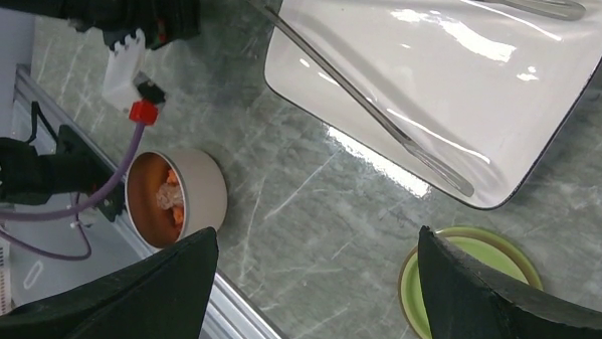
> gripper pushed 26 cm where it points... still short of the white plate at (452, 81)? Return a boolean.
False
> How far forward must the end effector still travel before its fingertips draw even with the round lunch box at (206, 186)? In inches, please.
7.7 in along the approach axis.
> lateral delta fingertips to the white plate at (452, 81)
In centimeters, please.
Maybe 9.6 cm to the right.
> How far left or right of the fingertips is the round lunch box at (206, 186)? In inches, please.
About 5.1 in to the left, I think.
